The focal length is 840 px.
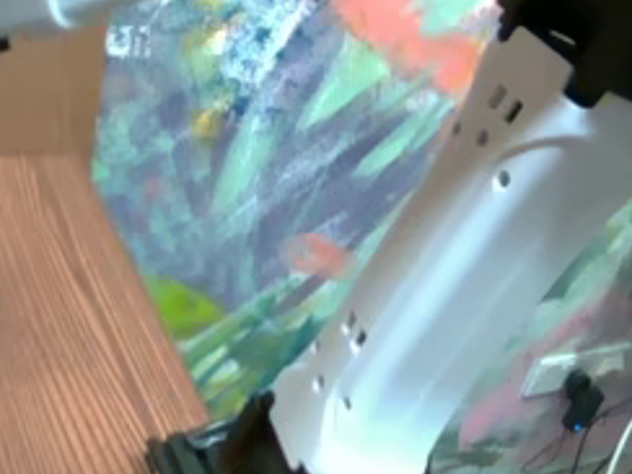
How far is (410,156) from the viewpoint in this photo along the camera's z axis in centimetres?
108.9

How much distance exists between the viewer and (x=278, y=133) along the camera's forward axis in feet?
3.20

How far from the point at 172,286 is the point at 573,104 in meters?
0.82

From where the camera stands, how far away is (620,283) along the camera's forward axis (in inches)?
59.63

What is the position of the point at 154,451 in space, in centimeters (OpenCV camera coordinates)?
(-10.6, 14.0, 53.5)

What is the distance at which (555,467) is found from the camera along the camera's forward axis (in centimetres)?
180.2

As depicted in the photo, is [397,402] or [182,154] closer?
[397,402]

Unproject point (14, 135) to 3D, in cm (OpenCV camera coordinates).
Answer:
(-29.8, -9.9, 81.8)

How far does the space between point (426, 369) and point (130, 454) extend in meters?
0.30

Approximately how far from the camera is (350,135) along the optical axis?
3.367 ft

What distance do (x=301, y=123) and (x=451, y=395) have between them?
67.7 centimetres

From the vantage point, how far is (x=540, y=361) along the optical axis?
1.56 m

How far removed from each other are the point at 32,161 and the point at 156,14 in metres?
0.19

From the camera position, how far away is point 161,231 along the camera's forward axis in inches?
38.53

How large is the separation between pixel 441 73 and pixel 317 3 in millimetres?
206

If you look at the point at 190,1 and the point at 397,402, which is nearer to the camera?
the point at 397,402

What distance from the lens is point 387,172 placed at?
108.9 cm

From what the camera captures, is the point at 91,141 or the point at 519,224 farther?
the point at 91,141

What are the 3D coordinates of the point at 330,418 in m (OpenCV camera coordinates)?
(0.005, 0.073, 0.335)

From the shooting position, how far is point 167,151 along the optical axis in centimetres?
91.9

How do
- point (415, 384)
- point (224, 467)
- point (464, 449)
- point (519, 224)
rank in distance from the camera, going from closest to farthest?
1. point (519, 224)
2. point (415, 384)
3. point (224, 467)
4. point (464, 449)

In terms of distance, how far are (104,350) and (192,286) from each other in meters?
0.43

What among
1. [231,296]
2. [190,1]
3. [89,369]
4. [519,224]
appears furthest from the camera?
[231,296]
